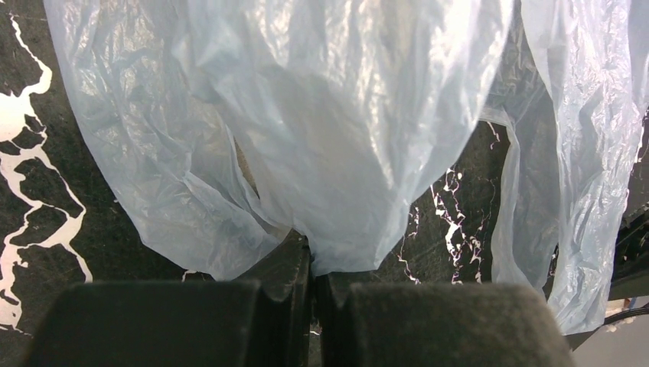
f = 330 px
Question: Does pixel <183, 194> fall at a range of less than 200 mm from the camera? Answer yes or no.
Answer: Yes.

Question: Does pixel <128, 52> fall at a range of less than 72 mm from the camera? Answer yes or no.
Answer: No.

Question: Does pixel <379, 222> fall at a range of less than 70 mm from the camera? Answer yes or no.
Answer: No.

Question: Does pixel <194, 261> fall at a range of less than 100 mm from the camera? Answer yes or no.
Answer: No.

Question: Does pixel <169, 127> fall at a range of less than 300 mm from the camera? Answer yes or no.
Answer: Yes.

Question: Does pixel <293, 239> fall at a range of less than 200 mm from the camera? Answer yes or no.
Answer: Yes.

